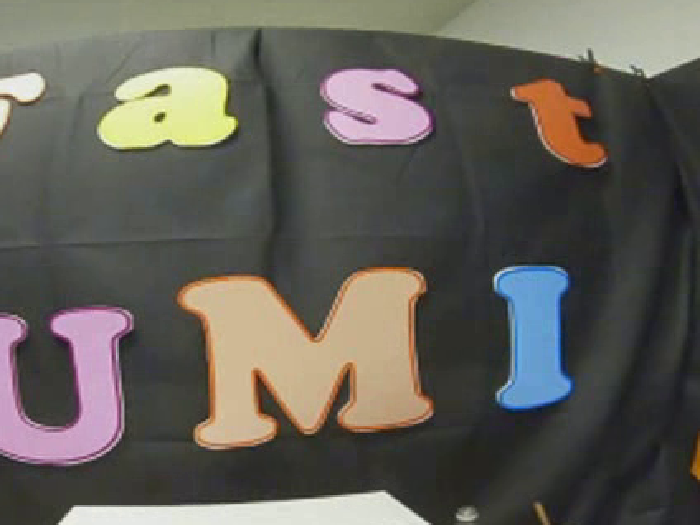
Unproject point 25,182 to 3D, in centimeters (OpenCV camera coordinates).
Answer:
(-44.1, -14.6, 63.0)

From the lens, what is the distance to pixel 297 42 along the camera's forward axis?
748 mm

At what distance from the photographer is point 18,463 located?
551 millimetres

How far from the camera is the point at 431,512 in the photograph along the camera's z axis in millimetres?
647

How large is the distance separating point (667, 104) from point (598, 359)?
1.743 feet

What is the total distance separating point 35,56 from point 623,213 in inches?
37.59

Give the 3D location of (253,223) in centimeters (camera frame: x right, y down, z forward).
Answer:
(-12.3, -5.9, 67.4)

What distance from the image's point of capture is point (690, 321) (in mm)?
707

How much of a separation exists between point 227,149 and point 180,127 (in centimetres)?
7.6

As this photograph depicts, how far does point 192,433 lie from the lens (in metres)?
0.610

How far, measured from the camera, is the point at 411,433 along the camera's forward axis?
0.665m

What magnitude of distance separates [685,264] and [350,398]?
584 millimetres

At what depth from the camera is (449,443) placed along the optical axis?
0.672 metres

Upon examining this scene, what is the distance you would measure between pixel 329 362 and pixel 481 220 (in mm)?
313

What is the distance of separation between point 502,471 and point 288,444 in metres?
0.319

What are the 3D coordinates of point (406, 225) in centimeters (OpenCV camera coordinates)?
(7.8, -5.8, 71.5)

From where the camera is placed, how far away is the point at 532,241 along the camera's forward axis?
75.0 centimetres

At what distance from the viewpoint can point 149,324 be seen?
0.626 metres
